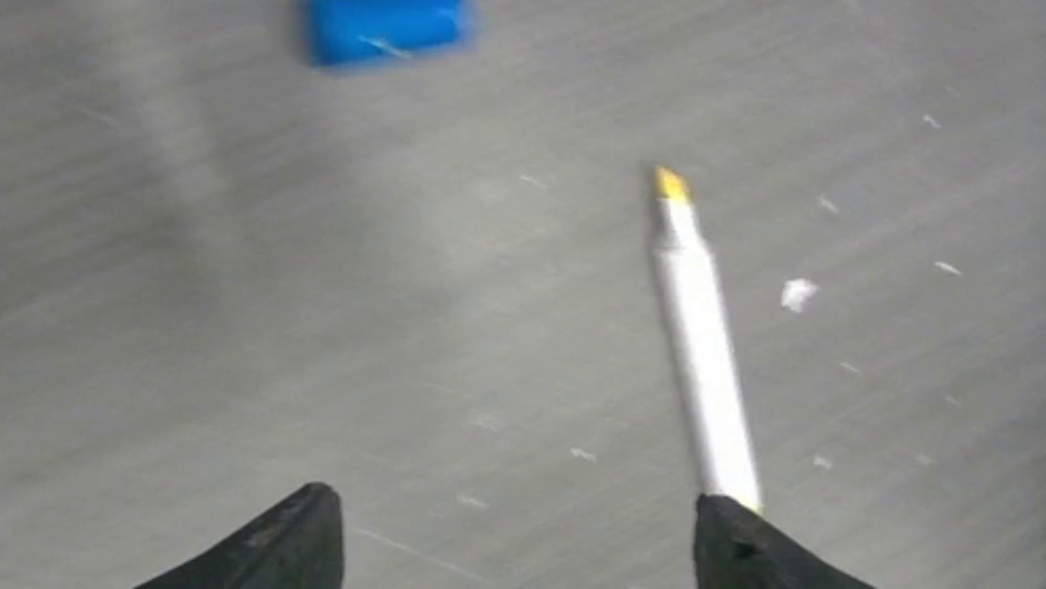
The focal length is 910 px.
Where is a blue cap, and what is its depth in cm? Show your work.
Position in the image: (386, 17)
Edge pixels: (302, 29), (474, 9)
Size in the image = √((474 − 302)² + (29 − 9)²) = 173 px
Physical size ≈ 3.6 cm
Distance = focal length × physical size ÷ size in the image = 910 × 3.6 ÷ 173 = 18.9 cm
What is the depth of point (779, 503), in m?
0.30
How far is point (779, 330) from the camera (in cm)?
27.7
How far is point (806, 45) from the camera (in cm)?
24.8
